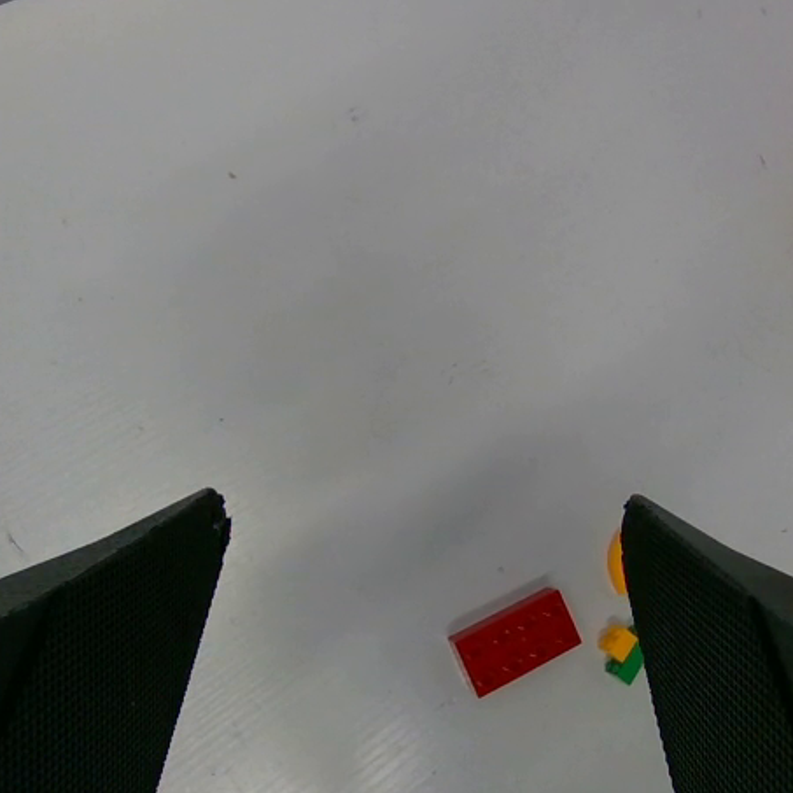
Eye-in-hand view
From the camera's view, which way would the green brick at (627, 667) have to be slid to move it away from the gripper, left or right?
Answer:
right
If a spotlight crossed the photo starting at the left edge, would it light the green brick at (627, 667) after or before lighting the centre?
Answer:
after
